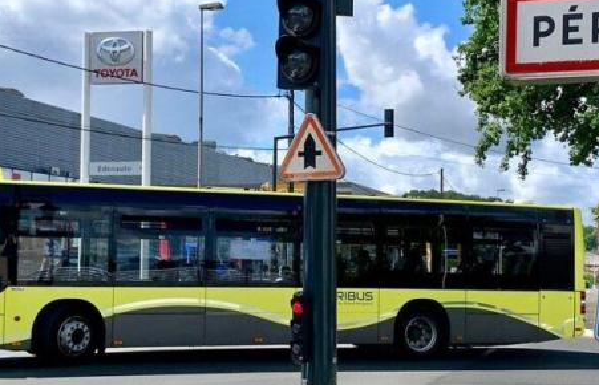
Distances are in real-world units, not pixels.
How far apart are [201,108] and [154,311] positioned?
21146 mm

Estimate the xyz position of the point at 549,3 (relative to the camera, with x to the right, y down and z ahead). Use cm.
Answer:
(93, -71, 332)

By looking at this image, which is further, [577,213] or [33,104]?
[33,104]

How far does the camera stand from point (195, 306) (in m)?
14.7

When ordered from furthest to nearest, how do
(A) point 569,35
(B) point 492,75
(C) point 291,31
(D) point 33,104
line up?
(D) point 33,104, (B) point 492,75, (C) point 291,31, (A) point 569,35

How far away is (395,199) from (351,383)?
13.5 ft

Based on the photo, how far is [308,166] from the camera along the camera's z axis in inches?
267

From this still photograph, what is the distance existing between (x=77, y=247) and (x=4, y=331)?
5.27 ft

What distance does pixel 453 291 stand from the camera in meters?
15.9

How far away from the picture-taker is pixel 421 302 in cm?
1581

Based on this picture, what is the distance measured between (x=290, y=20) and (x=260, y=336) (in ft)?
29.3

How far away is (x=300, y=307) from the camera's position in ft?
21.9

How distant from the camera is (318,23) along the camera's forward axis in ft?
22.1

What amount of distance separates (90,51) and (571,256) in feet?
76.5

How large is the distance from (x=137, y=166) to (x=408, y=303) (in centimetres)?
2347

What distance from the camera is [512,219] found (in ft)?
53.1

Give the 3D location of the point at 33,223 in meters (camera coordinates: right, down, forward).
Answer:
(-4.05, 0.47, 14.16)

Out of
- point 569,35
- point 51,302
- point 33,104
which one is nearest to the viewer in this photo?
point 569,35

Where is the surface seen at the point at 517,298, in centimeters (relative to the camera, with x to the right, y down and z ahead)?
(386, 187, 1595)

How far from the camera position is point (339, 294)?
15304mm

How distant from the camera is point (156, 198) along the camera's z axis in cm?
1474

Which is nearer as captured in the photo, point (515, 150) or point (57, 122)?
point (515, 150)

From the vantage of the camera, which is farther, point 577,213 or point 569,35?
point 577,213
